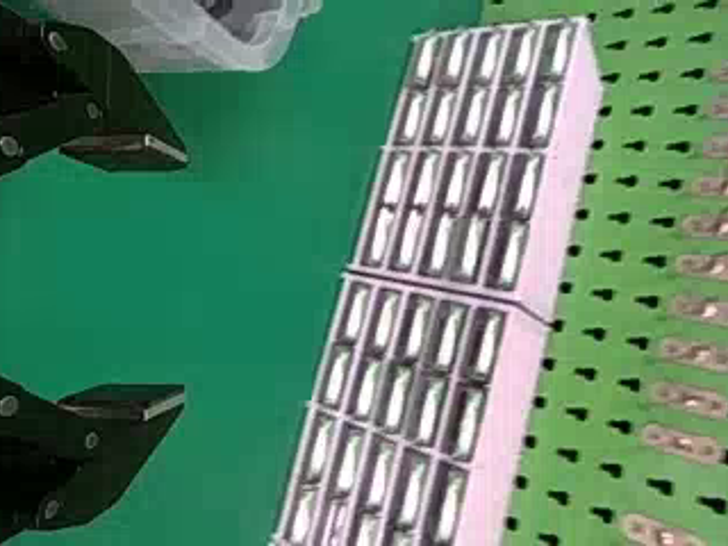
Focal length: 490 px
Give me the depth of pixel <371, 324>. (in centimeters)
57.3

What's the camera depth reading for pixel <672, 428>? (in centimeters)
51.3

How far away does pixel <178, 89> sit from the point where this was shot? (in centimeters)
41.0

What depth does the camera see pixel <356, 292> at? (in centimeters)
59.8

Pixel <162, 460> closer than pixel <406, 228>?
yes

